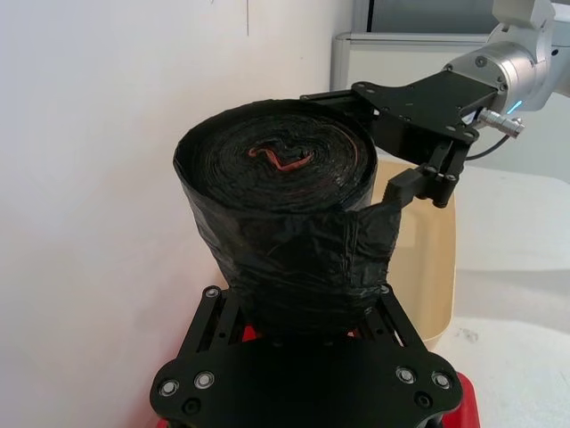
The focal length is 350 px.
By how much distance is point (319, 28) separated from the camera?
83.6cm

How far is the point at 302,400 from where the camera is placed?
90 mm

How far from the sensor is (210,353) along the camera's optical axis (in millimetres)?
108

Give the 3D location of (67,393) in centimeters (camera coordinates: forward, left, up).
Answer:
(24.0, 15.0, -12.3)

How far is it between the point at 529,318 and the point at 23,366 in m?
0.542

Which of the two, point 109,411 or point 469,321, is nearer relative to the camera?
point 109,411

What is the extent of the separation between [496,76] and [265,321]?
0.247 m

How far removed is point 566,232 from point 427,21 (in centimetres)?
95.5

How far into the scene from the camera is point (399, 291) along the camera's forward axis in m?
0.504

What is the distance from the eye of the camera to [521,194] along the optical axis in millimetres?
728

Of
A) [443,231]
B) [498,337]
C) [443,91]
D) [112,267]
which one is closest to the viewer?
[443,91]

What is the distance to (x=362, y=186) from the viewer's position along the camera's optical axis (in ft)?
0.298

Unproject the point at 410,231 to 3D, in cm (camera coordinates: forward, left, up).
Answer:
(60.4, -21.7, -2.8)

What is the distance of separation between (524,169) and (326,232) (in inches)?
37.60

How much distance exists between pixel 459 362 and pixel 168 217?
364 mm

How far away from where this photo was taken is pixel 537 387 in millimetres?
379

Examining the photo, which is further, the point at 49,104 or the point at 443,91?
the point at 443,91

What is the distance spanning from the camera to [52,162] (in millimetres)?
207

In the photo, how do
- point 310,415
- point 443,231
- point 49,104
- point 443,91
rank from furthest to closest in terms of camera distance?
1. point 443,231
2. point 443,91
3. point 49,104
4. point 310,415

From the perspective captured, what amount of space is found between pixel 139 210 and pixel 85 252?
6.1 cm

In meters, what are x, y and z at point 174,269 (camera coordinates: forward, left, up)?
(0.354, 0.111, -0.055)

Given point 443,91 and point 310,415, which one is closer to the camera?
point 310,415

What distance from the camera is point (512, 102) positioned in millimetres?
263
